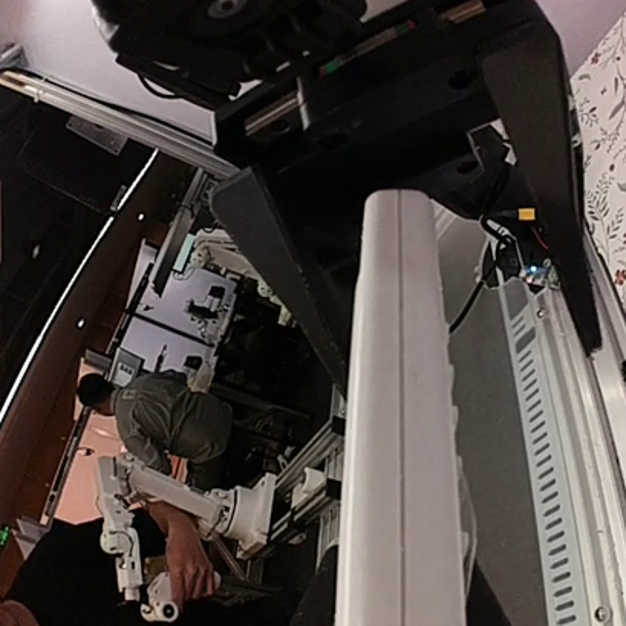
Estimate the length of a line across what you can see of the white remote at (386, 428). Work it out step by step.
Physical size ≈ 1.6 cm
Opposite edges: (346, 428), (455, 428)
Size in pixels = 455 - 346 = 109 px
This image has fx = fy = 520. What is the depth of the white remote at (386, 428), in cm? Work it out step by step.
Distance from the camera = focal length × physical size / size in pixels = 520 × 1.6 / 109 = 7.6 cm
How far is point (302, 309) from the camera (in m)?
0.139
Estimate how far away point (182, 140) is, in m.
0.715
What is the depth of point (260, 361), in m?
3.718
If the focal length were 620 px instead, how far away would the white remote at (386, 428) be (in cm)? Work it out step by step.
Distance from the camera = focal length × physical size / size in pixels = 620 × 1.6 / 109 = 9.1 cm
